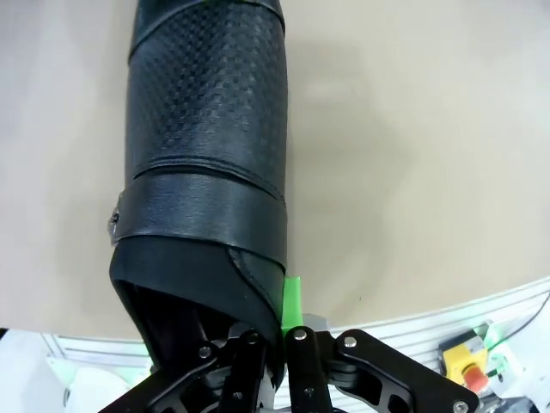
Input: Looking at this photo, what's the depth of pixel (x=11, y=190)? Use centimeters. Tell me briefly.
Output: Estimated at 18.7 cm.
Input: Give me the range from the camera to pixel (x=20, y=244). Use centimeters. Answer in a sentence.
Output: Pixel (x=20, y=244) sits about 20.6 cm away.
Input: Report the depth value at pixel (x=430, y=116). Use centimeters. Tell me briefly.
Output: Roughly 18.2 cm.
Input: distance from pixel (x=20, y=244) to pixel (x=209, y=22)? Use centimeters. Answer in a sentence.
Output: I get 24.4 cm.
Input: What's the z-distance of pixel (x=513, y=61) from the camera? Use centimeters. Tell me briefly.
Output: Roughly 16.5 cm.
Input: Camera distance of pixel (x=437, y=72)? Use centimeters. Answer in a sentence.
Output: Pixel (x=437, y=72) sits about 17.0 cm away.
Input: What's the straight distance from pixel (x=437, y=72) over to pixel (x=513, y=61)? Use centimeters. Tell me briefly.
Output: approx 7.5 cm
